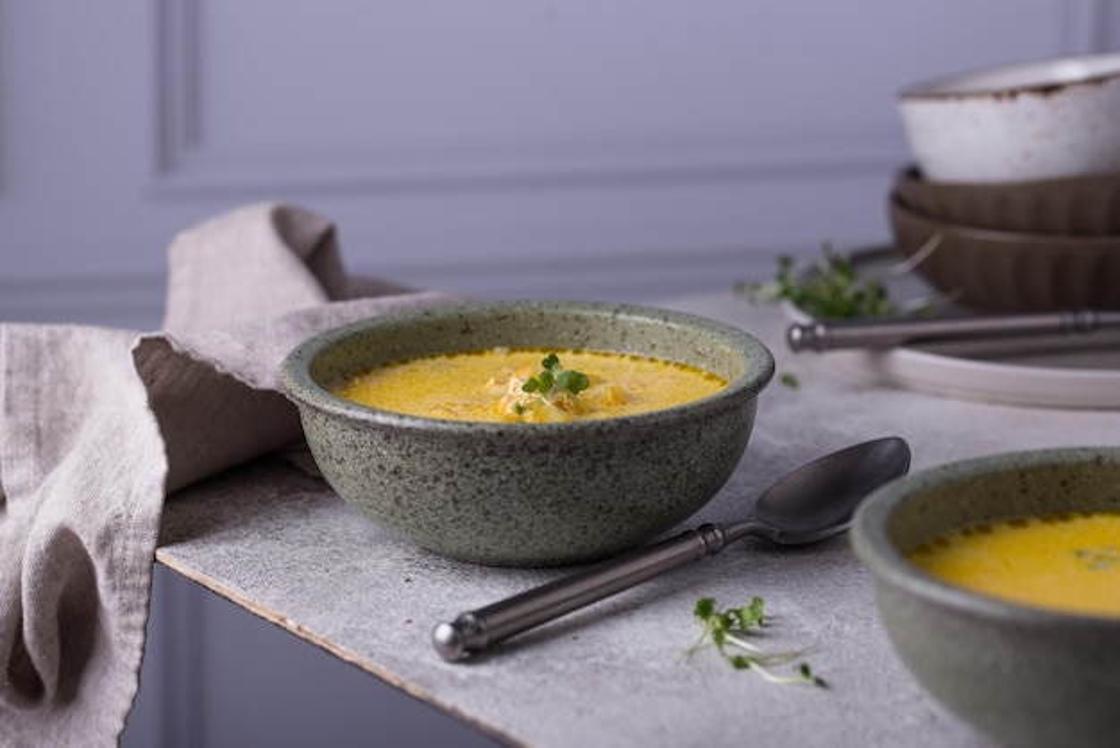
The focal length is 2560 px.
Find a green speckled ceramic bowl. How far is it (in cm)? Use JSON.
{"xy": [521, 459], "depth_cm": 75.7}
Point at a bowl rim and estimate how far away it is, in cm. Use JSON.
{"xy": [405, 421], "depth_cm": 75.8}
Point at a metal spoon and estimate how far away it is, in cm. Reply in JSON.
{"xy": [772, 519], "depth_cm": 81.3}
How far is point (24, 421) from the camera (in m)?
0.893
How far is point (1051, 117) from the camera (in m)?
1.038
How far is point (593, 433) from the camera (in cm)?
75.4
